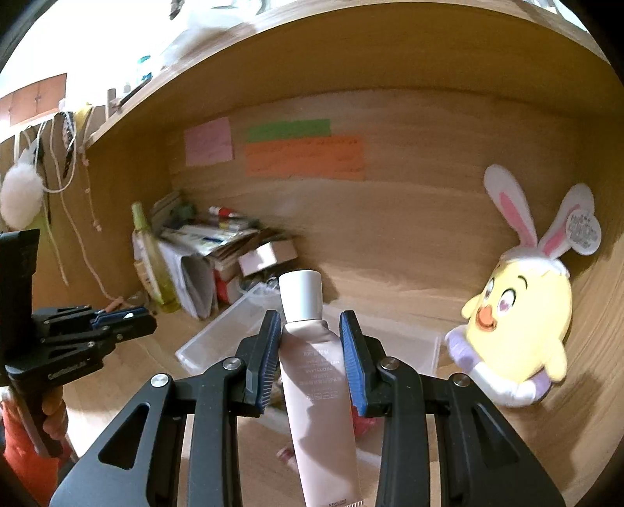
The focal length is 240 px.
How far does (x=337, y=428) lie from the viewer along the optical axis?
0.089 metres

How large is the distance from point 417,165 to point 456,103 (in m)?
0.104

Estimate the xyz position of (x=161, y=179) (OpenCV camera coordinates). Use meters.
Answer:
(-0.351, -0.191, 0.479)

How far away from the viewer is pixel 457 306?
0.326 meters

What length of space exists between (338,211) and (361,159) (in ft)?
0.286

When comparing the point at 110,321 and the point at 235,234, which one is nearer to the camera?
the point at 110,321

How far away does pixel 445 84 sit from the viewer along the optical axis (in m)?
0.185

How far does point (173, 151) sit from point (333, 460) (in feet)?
1.988

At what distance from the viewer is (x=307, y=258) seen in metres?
0.421

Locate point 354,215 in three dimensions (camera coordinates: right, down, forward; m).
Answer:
(0.070, -0.064, 0.348)

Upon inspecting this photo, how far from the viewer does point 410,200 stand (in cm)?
29.9

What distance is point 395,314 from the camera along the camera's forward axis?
0.386 meters

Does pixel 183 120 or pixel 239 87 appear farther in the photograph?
pixel 183 120

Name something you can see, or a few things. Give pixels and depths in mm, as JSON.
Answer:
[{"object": "white cap", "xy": [302, 296], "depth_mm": 121}]

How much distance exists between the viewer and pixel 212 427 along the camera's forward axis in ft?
0.160

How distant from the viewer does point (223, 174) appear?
42.6cm

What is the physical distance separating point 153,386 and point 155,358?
0.333m

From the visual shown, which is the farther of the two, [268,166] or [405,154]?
[268,166]
